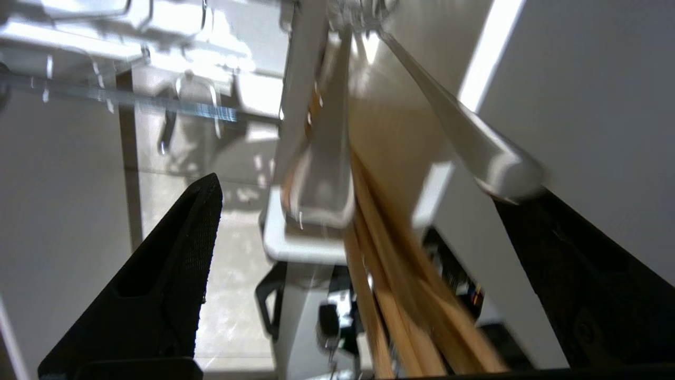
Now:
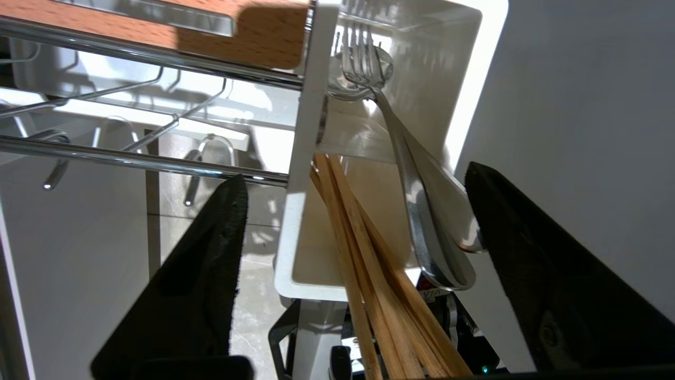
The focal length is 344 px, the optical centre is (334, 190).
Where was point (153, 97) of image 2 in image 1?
[123, 35]
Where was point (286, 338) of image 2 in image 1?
[272, 294]
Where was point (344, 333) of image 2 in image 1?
[330, 290]
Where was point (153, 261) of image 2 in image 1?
[133, 218]
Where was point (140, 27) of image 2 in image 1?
out of view
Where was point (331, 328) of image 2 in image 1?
[318, 286]
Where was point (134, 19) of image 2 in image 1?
out of view
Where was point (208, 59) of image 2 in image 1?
out of view
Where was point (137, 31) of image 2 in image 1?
out of view
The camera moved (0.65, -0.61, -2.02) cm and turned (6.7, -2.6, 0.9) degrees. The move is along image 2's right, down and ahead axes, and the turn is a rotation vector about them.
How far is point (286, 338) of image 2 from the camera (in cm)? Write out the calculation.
In image 1: (272, 294)
Lens distortion: small
Without the rotation = (272, 294) rotated by (-6.7, 2.6, -0.9) degrees = (288, 340)
Shift in x = 288 − 286 = 2 px, too small to triangulate
Depth by eye ≈ 66.1 cm
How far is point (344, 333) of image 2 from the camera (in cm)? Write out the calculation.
In image 1: (330, 290)
Lens distortion: small
Without the rotation = (330, 290) rotated by (-6.7, 2.6, -0.9) degrees = (348, 335)
Shift in x = 348 − 344 = 4 px, too small to triangulate
Depth by eye ≈ 63.9 cm
